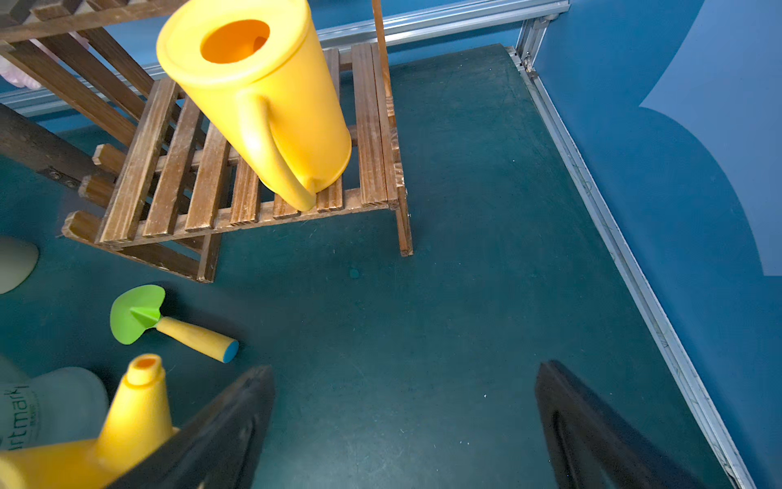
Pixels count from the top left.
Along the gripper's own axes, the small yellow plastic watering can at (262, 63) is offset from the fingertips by 0.073 m left, 0.098 m up and 0.111 m forward.
